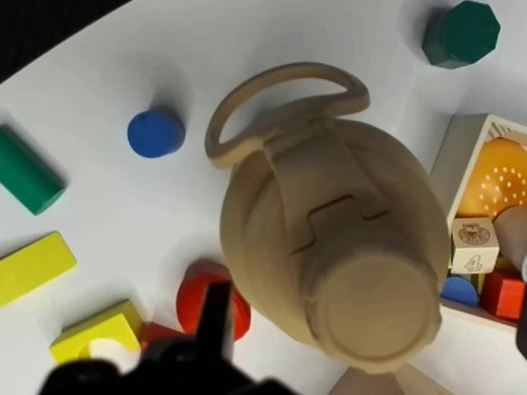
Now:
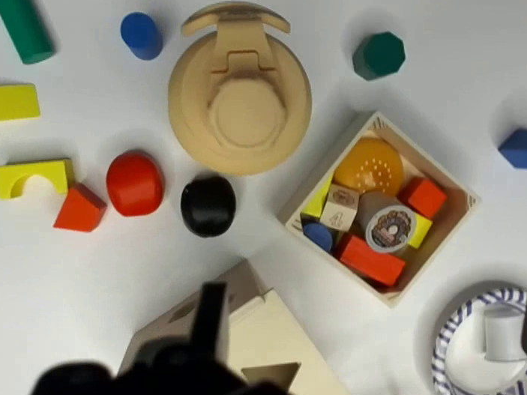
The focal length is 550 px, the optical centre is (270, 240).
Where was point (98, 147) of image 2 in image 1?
[156, 274]
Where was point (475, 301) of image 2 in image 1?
out of view
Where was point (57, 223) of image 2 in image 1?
hidden
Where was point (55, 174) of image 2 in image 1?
[118, 331]
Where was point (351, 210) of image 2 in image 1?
[491, 248]
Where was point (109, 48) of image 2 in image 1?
[123, 158]
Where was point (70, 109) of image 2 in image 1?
[107, 244]
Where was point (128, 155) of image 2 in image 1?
[193, 274]
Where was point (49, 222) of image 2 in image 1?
hidden
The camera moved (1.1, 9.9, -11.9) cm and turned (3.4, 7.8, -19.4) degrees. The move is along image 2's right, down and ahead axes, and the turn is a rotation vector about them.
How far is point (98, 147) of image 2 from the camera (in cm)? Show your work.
Same point in image 1: (156, 274)
Lens distortion: small
With the camera's turn undone = (156, 274) rotated by (-3.4, -7.8, 19.4) degrees = (65, 254)
Parallax in y = 254 - 147 = 107 px
Pixels from centre = 254 - 240 = 14 px
Depth = (focal length · move down - pixels from centre · move ahead) / parallax = (550 · 9.9 - 14 · (-11.9)) / 107 = (5445 - (-166.6)) / 107 = 5611.6 / 107 = 52.4 cm
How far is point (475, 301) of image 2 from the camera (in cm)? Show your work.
Same point in image 1: out of view, so can't triangulate
Depth ≈ 55.5 cm
